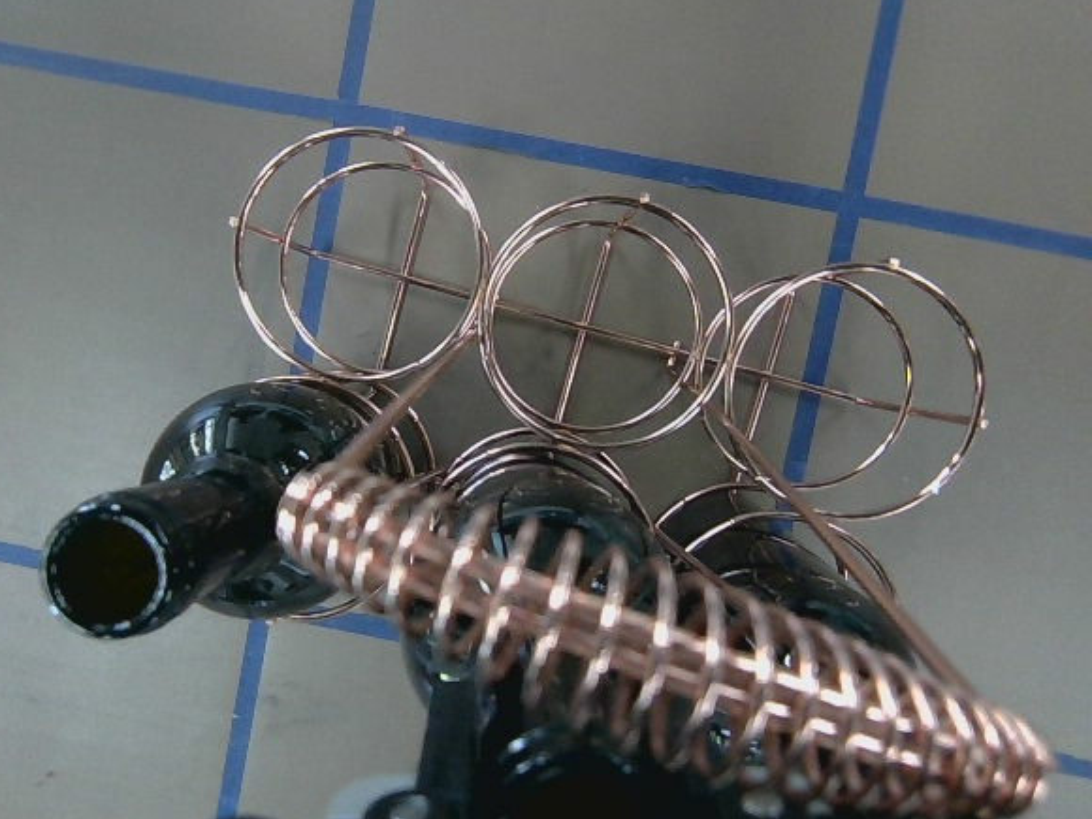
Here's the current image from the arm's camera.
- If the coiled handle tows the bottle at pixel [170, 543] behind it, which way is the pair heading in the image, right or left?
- right
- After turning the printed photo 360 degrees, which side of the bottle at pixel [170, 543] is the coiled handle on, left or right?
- right
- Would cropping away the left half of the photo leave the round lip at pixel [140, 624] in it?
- no
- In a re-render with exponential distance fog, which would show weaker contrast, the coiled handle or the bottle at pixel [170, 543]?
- the bottle
